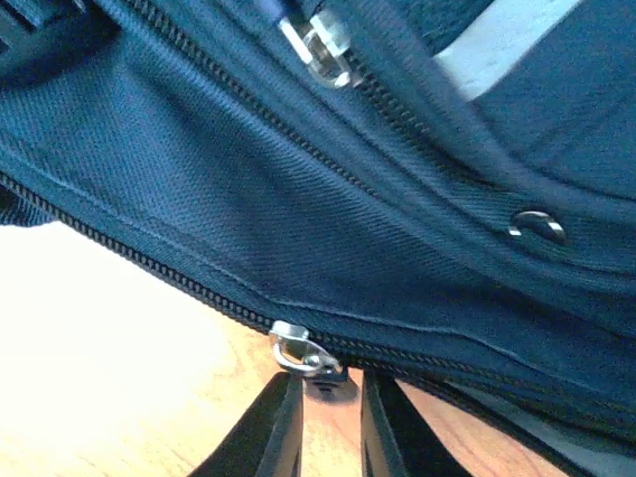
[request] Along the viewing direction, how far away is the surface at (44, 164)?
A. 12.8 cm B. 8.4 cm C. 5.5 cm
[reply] B. 8.4 cm
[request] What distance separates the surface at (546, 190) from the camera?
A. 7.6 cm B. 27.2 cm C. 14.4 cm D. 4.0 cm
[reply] A. 7.6 cm
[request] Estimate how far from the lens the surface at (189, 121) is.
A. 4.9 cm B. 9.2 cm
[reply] B. 9.2 cm
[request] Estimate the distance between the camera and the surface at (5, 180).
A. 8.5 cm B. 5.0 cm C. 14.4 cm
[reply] A. 8.5 cm
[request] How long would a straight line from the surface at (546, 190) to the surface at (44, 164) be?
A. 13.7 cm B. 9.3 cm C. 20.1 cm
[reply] B. 9.3 cm
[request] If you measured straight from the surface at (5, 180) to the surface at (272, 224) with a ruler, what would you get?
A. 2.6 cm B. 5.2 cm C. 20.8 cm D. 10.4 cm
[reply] B. 5.2 cm
